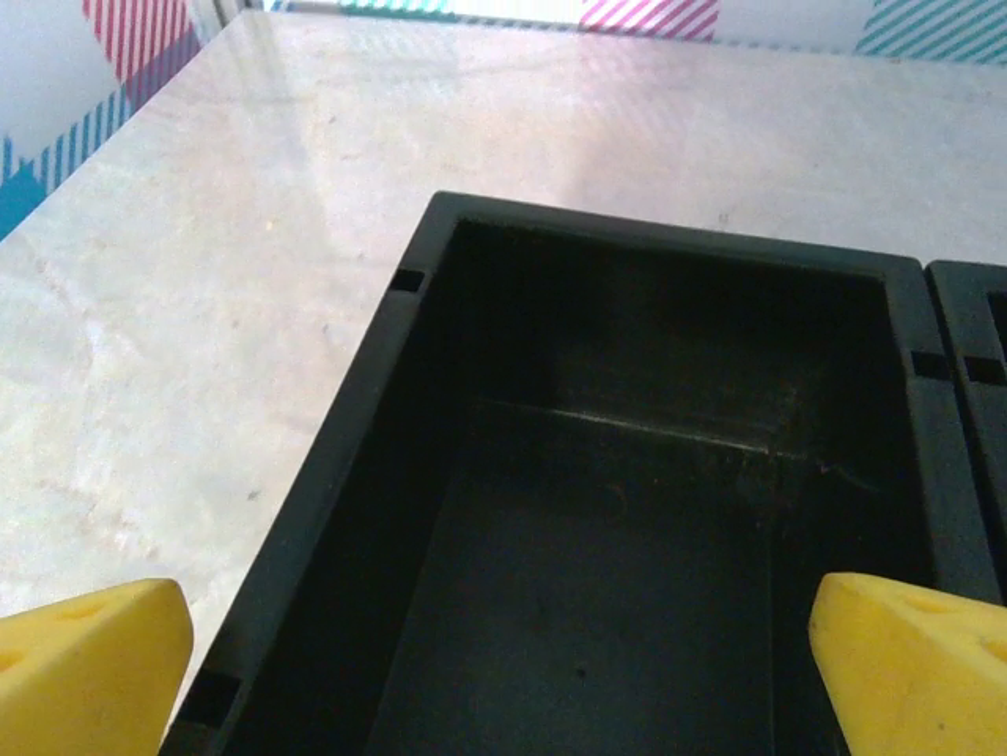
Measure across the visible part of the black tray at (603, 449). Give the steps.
Physical size ~ 12.5 cm
Edge pixels: (300, 474), (972, 479)
Apparent size = sqrt((972 - 300)**2 + (479 - 474)**2) = 672 px
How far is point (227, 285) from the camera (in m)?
0.254
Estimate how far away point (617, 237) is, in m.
0.158
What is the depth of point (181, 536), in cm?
18.7
